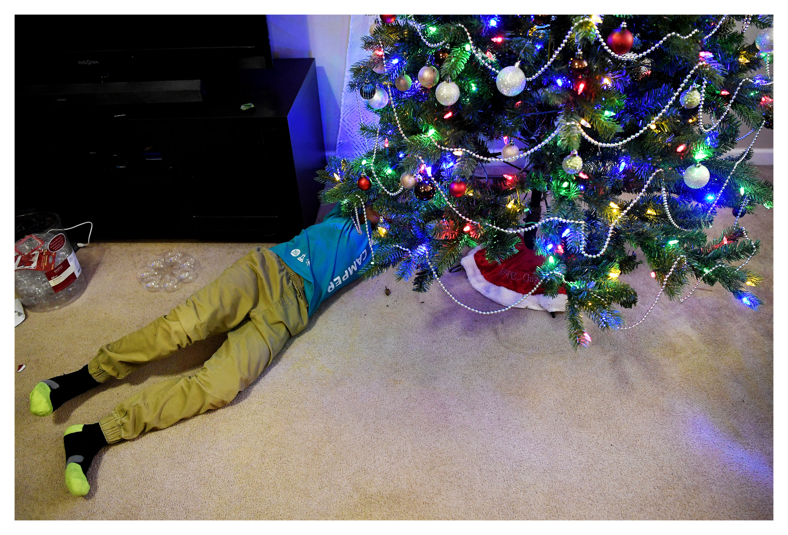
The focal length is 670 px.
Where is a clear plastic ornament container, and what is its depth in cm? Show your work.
Position in the image: (45, 263)
Edges: (33, 212), (55, 309)
Apparent span = sqrt((55 - 33)^2 + (309 - 212)^2) = 99 px
Physical span: about 34.4 cm
Depth = focal length * physical span / apparent span = 670 * 34.4 / 99 = 232.8 cm
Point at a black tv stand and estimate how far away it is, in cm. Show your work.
Position in the image: (181, 160)
Edges: (16, 174), (323, 148)
Apparent span = sqrt((323 - 16)^2 + (174 - 148)^2) = 308 px
Physical span: about 113.2 cm
Depth = focal length * physical span / apparent span = 670 * 113.2 / 308 = 246.2 cm
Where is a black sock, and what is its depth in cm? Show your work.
Position in the image: (81, 455)
Edges: (73, 494), (87, 424)
Apparent span = sqrt((87 - 73)^2 + (494 - 424)^2) = 71 px
Physical span: about 19.8 cm
Depth = focal length * physical span / apparent span = 670 * 19.8 / 71 = 186.8 cm
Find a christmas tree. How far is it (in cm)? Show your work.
Position in the image: (563, 150)
Edges: (330, 160), (749, 157)
Apparent span = sqrt((749 - 330)^2 + (160 - 157)^2) = 419 px
Physical span: about 114.5 cm
Depth = focal length * physical span / apparent span = 670 * 114.5 / 419 = 183.1 cm
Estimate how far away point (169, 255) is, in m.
2.573
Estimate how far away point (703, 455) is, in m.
1.884
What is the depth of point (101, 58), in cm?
234.0
